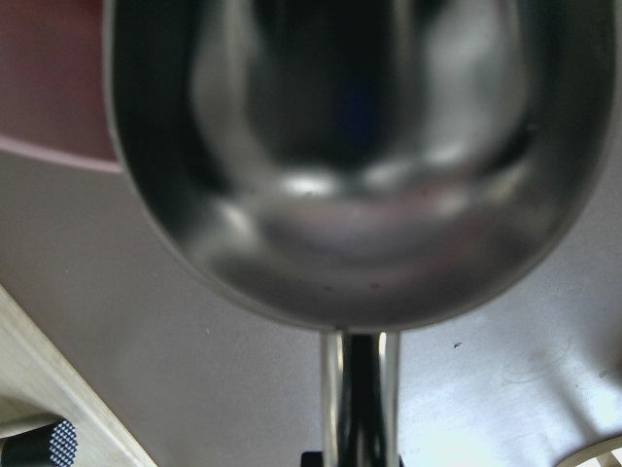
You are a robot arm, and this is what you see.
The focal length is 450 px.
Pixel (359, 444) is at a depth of ninety-four millimetres.
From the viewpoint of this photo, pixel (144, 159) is ninety-three millimetres away.
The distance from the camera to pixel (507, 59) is one hundred millimetres.
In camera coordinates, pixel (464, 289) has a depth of one hundred five millimetres.
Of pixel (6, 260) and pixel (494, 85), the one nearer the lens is pixel (494, 85).
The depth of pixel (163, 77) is ninety-six millimetres.
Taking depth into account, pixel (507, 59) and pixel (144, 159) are eighty-two millimetres apart.
